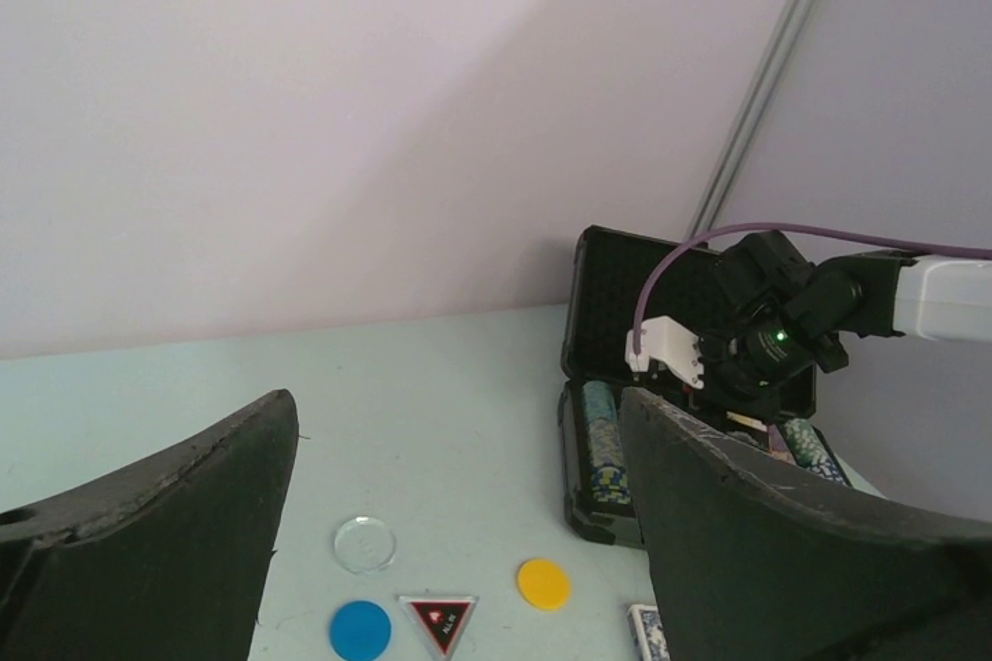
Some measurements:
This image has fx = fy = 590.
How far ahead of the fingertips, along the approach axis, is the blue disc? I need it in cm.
4.2 cm
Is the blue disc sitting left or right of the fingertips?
left
